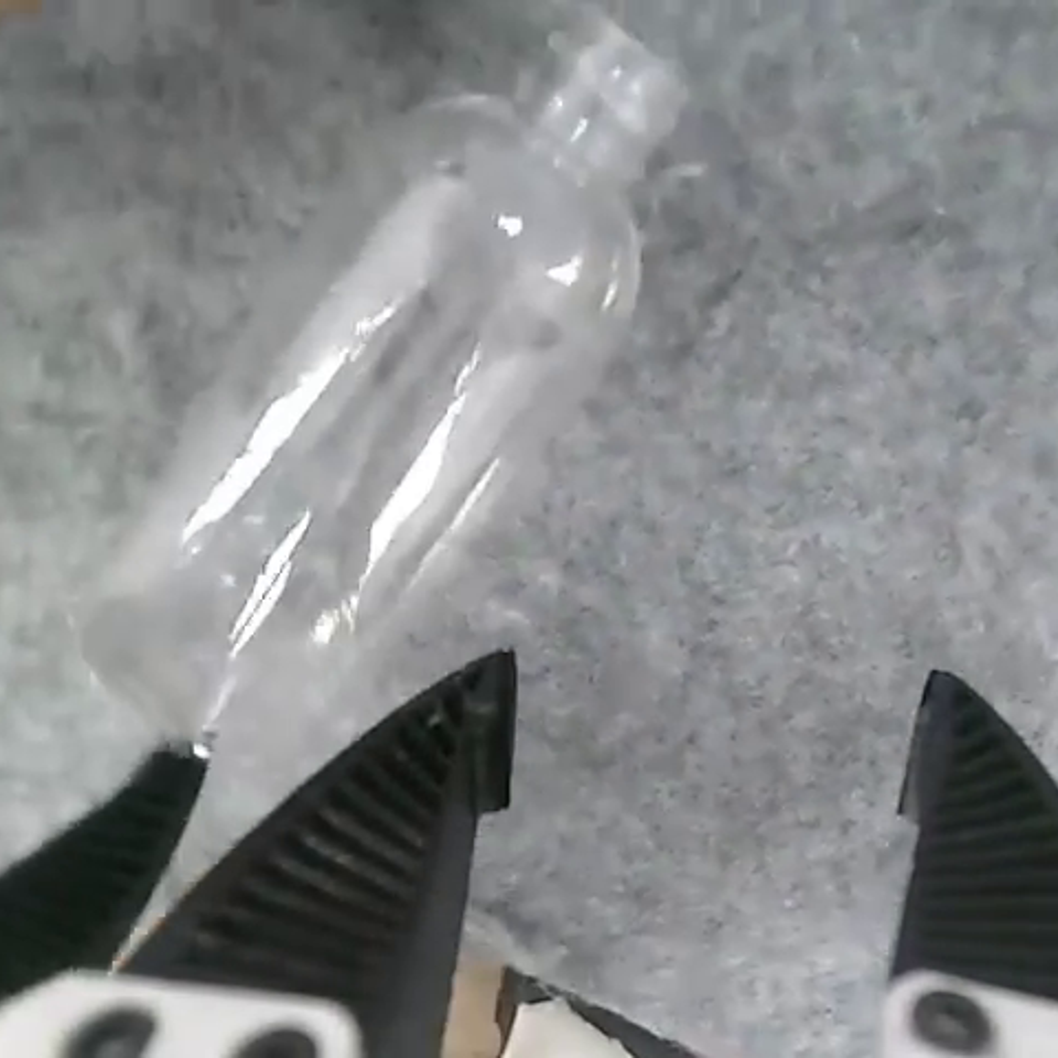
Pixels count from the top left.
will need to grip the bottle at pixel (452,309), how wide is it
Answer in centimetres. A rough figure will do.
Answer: 5 centimetres
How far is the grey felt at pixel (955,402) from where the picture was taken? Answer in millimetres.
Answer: 161 millimetres
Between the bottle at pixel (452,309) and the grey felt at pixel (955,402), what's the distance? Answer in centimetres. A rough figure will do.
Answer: 8 centimetres
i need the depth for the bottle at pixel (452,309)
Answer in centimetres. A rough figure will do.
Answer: 16 centimetres
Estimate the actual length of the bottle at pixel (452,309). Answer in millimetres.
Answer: 145 millimetres
